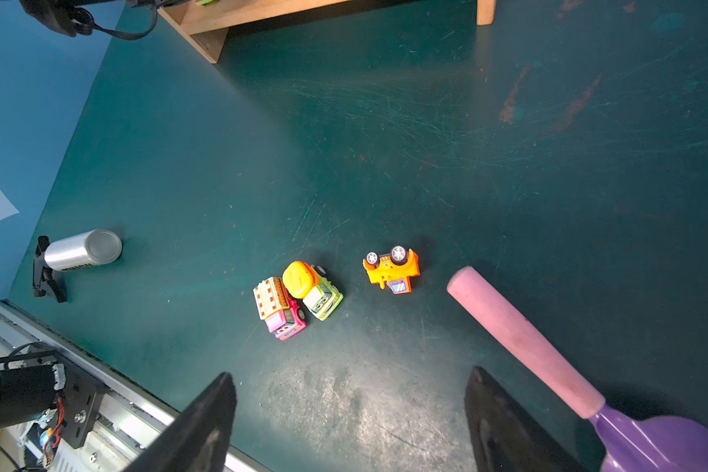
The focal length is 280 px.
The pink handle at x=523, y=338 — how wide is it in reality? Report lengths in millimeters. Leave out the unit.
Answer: 21
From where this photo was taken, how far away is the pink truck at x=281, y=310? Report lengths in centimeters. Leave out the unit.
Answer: 25.0
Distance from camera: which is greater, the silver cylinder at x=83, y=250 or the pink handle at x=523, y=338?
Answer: silver cylinder
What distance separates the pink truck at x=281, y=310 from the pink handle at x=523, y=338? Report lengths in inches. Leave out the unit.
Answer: 7.3
